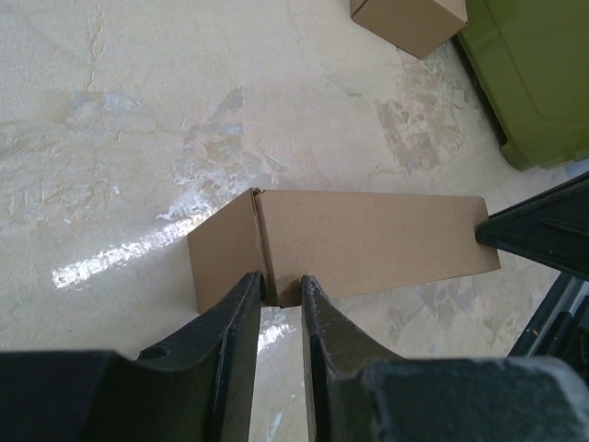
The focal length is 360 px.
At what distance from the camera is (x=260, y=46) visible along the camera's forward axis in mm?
294

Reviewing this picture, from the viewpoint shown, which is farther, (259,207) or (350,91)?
(350,91)

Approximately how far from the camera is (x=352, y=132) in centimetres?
32.9

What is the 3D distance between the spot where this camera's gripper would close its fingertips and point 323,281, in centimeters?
2.0

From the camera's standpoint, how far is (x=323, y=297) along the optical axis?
11.5 centimetres

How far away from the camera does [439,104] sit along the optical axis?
421 mm

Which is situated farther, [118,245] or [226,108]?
[226,108]

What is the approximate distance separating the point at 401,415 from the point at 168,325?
0.199 meters

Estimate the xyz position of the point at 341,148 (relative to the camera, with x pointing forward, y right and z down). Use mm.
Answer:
(316, 37, -66)

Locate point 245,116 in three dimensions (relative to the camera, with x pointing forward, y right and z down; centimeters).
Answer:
(26.9, -4.1, -8.1)

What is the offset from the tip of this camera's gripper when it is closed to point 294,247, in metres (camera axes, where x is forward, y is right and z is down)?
(0.005, 0.005, -0.015)

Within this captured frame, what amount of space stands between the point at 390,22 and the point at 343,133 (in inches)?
5.88

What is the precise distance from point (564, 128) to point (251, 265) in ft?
1.420

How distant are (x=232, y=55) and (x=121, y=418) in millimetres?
282

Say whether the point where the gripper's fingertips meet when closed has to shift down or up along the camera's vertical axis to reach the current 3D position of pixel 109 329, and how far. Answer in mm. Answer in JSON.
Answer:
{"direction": "down", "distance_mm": 32}

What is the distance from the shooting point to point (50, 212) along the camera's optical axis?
0.187 metres

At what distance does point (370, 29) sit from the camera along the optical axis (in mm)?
380

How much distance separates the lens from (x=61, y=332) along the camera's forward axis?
0.178m

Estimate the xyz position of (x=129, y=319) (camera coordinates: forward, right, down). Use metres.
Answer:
(0.195, -0.094, 0.053)

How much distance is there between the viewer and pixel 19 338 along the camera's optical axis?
0.554ft

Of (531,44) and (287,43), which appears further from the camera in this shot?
(531,44)

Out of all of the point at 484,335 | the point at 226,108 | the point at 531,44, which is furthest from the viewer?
the point at 531,44

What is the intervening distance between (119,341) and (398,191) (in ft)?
0.860

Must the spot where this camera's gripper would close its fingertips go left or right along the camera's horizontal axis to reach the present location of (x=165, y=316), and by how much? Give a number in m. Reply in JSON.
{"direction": "left", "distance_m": 0.070}

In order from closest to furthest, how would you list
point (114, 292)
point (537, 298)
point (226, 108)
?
point (114, 292), point (226, 108), point (537, 298)

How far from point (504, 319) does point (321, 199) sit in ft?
1.082

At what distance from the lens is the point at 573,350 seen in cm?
43.4
